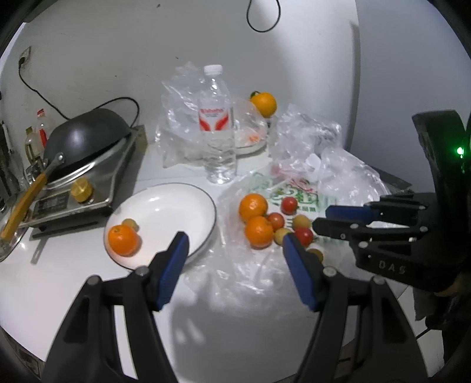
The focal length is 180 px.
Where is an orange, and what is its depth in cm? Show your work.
Location: (252, 205)
Opposite edges: (238, 212), (266, 200)
Apparent size = √((266 - 238)² + (212 - 200)²) = 30 px
Physical size ≈ 4.1 cm
Depth = focal length × physical size / apparent size = 180 × 4.1 / 30 = 24.6 cm
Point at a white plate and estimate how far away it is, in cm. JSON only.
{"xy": [165, 209], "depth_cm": 29.4}
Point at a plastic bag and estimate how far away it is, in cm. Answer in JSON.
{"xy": [177, 132], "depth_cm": 36.4}
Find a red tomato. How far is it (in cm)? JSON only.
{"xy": [288, 202], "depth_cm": 27.2}
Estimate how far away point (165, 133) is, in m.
0.385
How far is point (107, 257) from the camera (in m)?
0.213
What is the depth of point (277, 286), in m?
0.181
